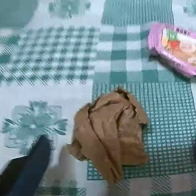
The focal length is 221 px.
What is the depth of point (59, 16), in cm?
22.3
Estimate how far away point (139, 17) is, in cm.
22.9
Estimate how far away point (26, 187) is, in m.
0.076
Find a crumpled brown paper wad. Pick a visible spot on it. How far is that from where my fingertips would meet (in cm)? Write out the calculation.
Where the fingertips would meet: at (120, 138), depth ~ 13.1 cm
Crumpled brown paper wad: at (110, 131), depth ~ 11.5 cm
Forward = object depth - fingertip depth = 11.5 - 13.1 = -1.6 cm
Right of the fingertips ~ -0.5 cm
Down from the fingertips ~ -0.8 cm
Distance = sqrt(forward**2 + right**2 + down**2) = sqrt((-1.6)**2 + (-0.5)**2 + (-0.8)**2) = 1.9 cm
